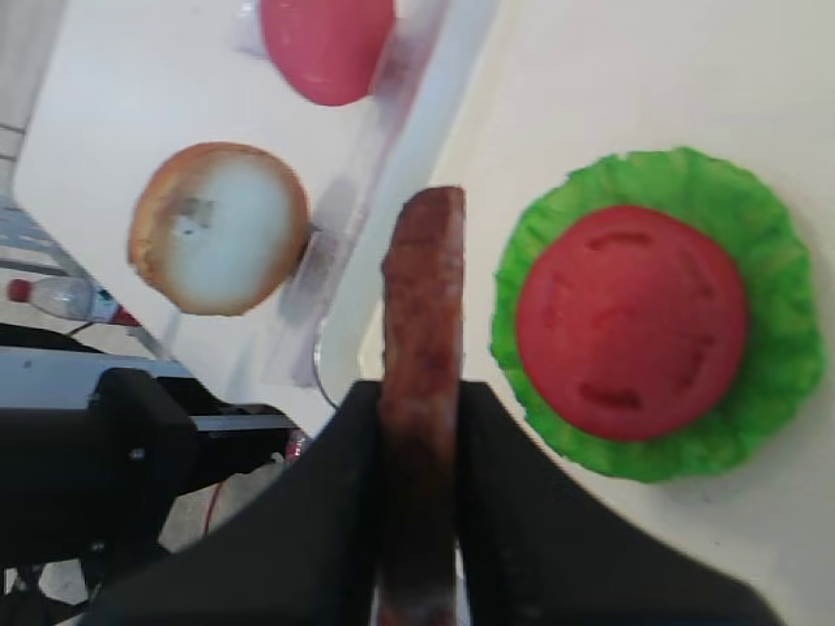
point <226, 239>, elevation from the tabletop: 6 centimeters
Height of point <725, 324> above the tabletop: 3 centimeters
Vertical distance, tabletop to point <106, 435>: 3 centimeters
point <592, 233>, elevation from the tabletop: 3 centimeters
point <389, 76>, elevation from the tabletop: 0 centimeters
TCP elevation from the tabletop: 16 centimeters
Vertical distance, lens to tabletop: 26 centimeters
